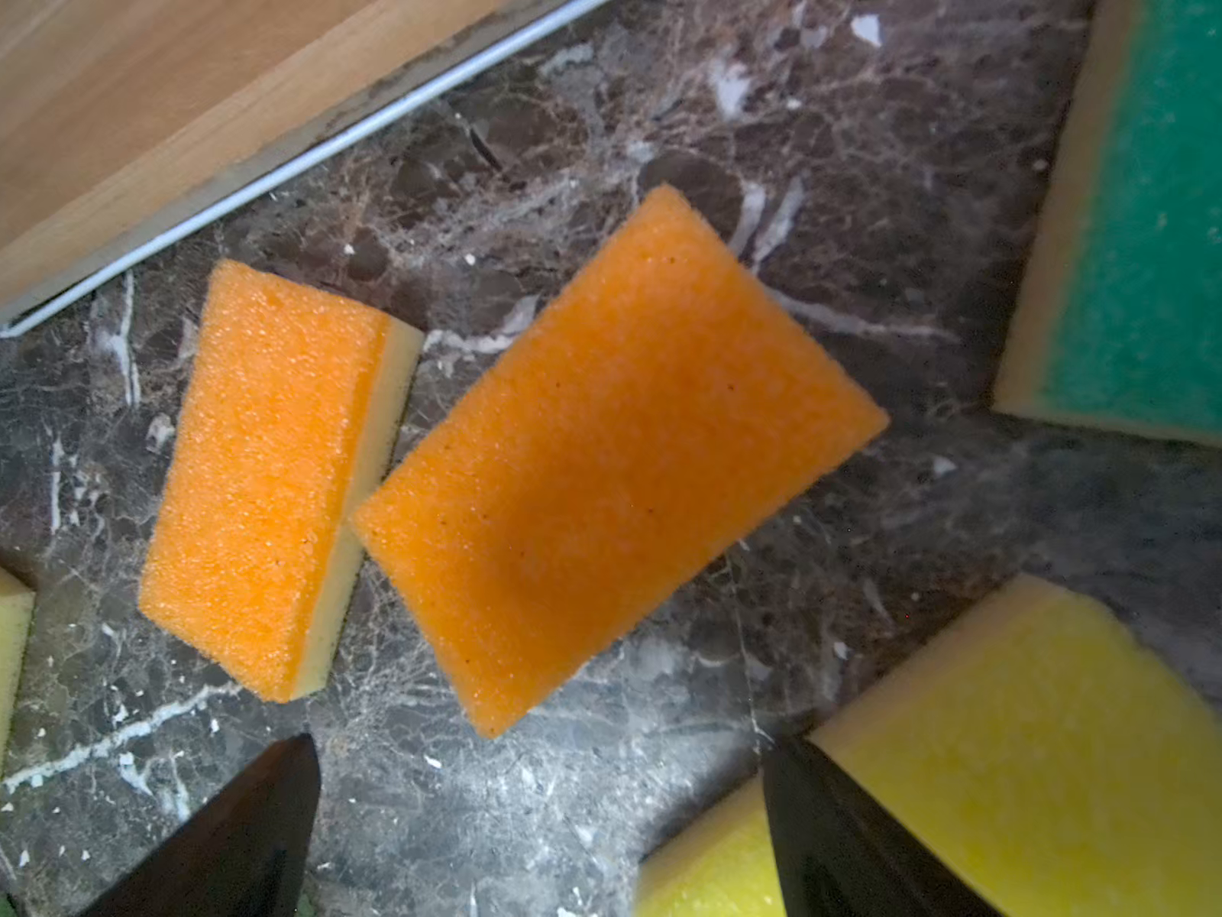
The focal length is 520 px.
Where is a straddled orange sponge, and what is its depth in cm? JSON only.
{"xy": [663, 409], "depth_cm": 11.9}
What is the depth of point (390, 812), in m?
0.166
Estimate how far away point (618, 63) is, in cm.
14.1
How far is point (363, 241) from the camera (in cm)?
17.1
